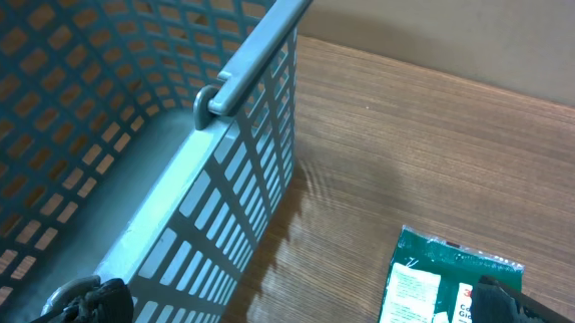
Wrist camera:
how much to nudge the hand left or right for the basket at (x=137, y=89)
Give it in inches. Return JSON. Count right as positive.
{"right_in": -8.7}
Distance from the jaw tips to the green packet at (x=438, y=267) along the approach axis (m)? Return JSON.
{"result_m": 0.212}
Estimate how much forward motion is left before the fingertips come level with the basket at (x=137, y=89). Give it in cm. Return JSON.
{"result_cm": 36.9}
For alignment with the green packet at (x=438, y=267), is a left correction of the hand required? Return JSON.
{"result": false}
